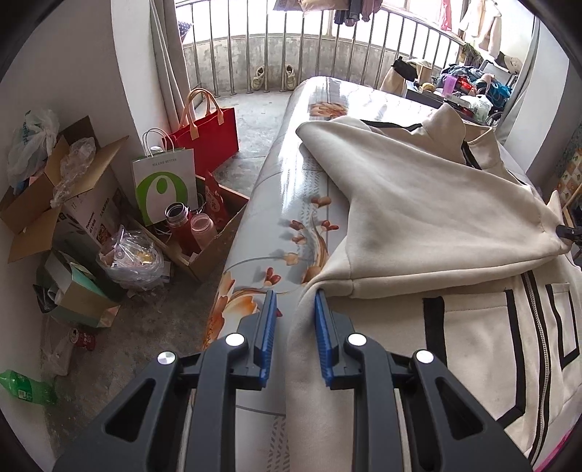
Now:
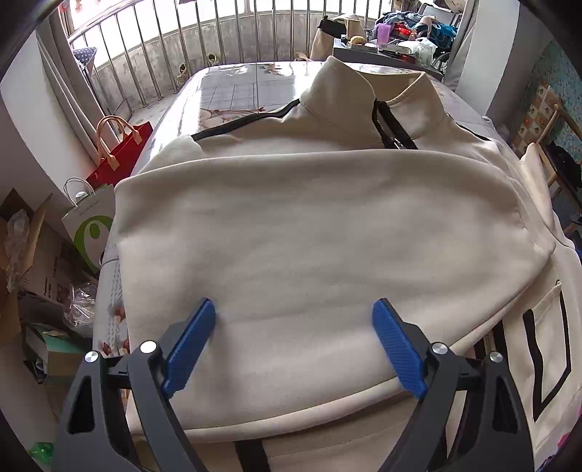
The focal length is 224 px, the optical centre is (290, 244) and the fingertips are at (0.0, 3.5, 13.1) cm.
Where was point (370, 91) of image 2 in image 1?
[464, 131]
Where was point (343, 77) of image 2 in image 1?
[453, 118]
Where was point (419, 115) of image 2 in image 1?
[485, 155]
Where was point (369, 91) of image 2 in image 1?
[463, 131]
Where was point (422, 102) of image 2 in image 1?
[488, 147]
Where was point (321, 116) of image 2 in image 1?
[435, 138]
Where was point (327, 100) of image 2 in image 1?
[442, 130]
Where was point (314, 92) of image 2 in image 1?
[433, 122]
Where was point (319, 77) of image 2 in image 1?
[438, 114]
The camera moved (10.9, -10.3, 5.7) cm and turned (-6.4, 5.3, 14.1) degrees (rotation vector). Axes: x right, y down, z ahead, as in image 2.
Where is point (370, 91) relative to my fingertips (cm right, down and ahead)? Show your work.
Match in image 1: (464, 131)
Lens distortion: too large to triangulate
Depth by eye ~ 16.3 cm
Right of the camera ~ 7.4 cm
Down from the camera ~ -14.3 cm
From the fingertips = (right, down, depth) - fingertips = (7.4, -14.3, 16.3) - (0.0, 3.5, 13.1) = (7.4, -17.8, 3.2) cm
Between the fingers? no
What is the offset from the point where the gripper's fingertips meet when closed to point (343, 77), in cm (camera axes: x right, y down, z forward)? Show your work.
Match in image 1: (453, 118)
Lens distortion: too large to triangulate
Depth by eye ~ 15.3 cm
Right of the camera ~ 4.7 cm
Down from the camera ~ -14.8 cm
From the fingertips = (right, down, depth) - fingertips = (4.7, -14.8, 15.3) - (0.0, 3.5, 13.1) = (4.7, -18.3, 2.2) cm
Between the fingers? no
